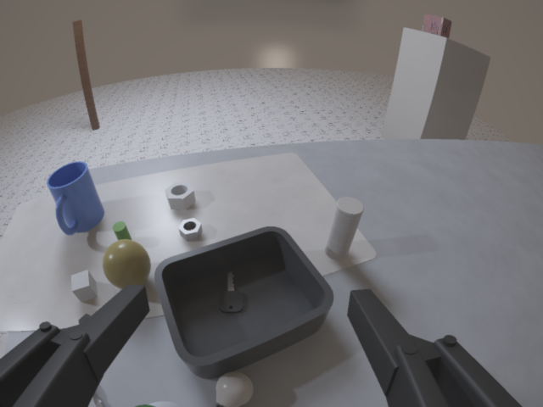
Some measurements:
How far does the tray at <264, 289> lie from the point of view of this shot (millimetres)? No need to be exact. ~270 mm.
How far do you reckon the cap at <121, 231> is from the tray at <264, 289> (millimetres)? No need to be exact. ~182 mm.
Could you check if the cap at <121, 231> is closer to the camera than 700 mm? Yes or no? Yes.
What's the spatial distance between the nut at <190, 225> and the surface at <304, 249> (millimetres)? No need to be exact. ~147 mm.
